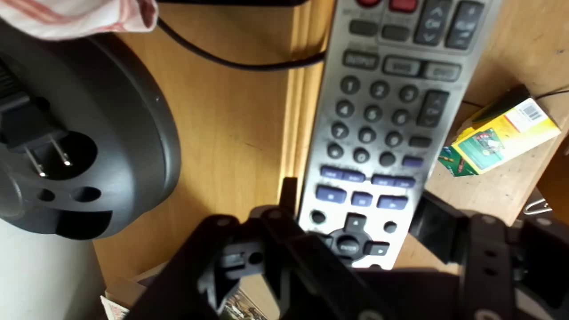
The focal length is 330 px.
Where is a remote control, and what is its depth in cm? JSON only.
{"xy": [406, 47], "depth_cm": 11.1}
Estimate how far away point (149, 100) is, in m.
0.233
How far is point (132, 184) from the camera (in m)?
0.227
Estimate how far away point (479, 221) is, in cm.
12.0
